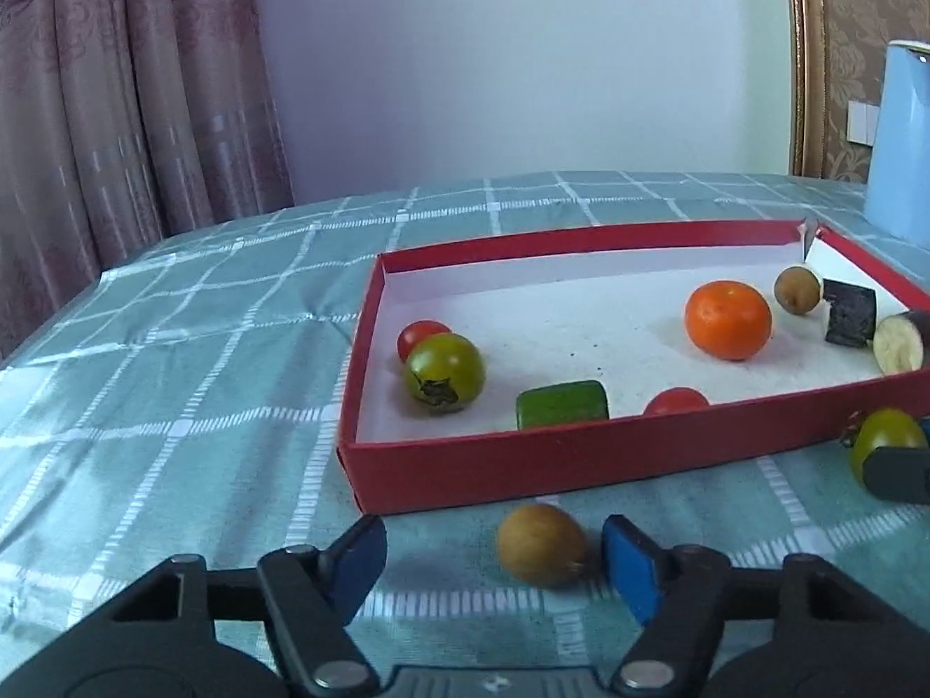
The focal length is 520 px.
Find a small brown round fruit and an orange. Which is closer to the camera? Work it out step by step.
Small brown round fruit: at (543, 547), depth ≈ 14.2 cm
Orange: at (726, 313), depth ≈ 23.1 cm
Comparison: 14.2 < 23.1
Closer: small brown round fruit
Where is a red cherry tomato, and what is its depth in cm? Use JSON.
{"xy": [675, 395], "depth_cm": 18.7}
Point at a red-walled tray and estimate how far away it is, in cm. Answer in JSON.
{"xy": [528, 297], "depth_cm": 31.4}
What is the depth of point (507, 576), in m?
0.16
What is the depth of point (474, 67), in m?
1.00
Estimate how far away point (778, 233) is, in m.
0.33
